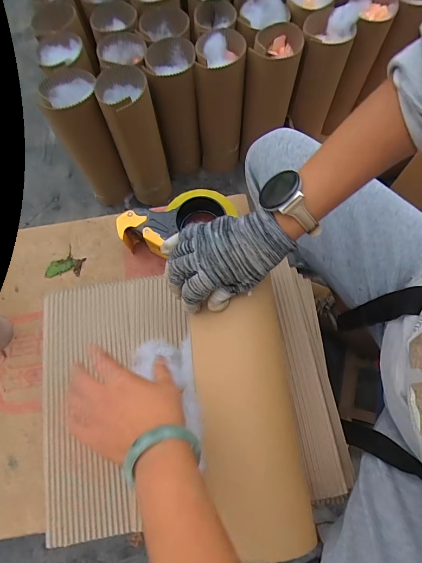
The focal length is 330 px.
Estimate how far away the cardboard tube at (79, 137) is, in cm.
69.5
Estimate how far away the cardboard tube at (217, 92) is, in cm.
74.1
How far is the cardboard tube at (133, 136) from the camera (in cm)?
69.7
